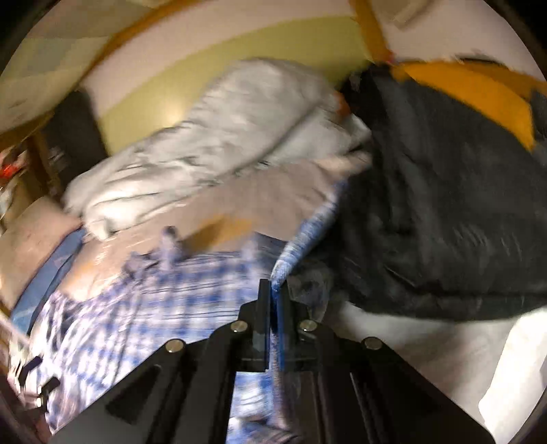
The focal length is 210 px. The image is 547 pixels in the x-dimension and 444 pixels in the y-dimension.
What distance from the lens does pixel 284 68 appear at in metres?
0.45

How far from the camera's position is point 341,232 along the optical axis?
163 millimetres

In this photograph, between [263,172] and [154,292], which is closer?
[154,292]

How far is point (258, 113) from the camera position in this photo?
492 millimetres

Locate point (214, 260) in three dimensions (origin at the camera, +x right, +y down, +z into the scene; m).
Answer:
(-0.091, 0.047, 0.327)

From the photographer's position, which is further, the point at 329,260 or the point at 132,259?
the point at 132,259

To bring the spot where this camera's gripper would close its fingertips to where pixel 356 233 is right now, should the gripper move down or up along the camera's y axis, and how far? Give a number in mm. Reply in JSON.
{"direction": "up", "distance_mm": 34}

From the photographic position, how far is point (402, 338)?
13.5 centimetres

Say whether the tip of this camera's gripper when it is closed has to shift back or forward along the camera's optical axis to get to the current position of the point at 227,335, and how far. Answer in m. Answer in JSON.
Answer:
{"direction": "back", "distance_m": 0.059}

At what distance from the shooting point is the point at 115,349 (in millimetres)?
227

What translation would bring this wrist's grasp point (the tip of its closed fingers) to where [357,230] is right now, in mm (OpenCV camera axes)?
(66, -37, 26)

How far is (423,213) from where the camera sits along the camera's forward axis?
0.11 metres

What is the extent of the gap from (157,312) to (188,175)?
423 mm

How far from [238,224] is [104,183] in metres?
0.68

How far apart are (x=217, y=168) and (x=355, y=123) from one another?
424mm

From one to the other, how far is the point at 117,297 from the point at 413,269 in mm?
473

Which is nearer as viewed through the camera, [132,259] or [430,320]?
[430,320]

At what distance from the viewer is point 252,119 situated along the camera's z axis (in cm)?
49.8

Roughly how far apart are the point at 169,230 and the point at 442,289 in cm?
42.3

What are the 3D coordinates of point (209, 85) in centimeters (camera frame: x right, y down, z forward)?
(-28.4, -66.1, 75.6)

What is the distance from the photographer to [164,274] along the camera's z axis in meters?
0.34

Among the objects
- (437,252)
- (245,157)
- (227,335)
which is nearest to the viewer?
(227,335)

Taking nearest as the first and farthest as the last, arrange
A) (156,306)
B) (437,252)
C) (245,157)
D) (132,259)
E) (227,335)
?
(227,335)
(437,252)
(156,306)
(132,259)
(245,157)

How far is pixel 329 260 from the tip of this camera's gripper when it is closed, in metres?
0.06

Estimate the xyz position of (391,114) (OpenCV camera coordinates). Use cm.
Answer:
(9.0, -8.7, 12.1)

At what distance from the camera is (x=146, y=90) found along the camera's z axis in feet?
2.36

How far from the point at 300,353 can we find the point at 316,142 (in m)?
0.53
